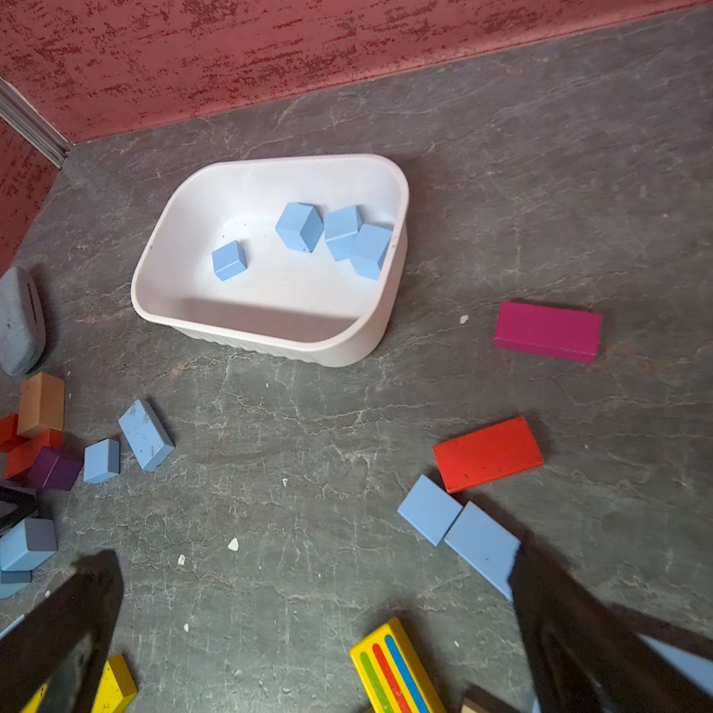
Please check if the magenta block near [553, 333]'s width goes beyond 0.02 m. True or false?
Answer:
true
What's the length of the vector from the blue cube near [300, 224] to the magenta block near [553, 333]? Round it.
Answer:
0.22 m
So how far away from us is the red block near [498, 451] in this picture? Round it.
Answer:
0.25 m
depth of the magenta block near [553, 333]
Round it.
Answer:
0.27 m
